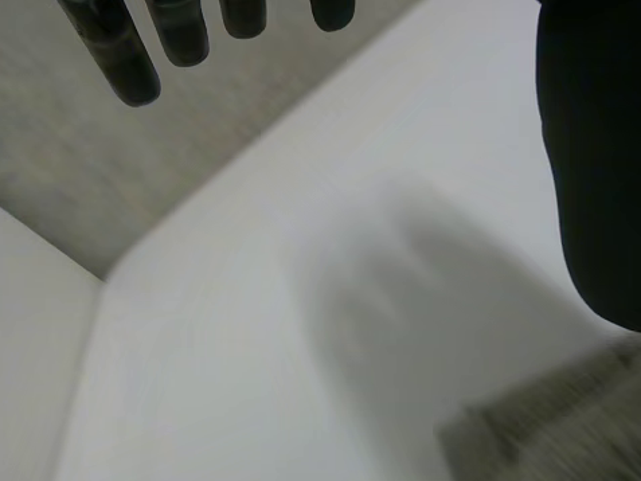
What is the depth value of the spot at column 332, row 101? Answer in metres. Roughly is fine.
The depth is 0.50 metres.
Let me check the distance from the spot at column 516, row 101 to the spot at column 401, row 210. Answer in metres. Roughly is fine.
They're about 0.09 metres apart.
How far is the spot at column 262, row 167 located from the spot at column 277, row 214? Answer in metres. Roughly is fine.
Roughly 0.11 metres.
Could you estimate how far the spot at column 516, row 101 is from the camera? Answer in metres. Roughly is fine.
Around 0.30 metres.
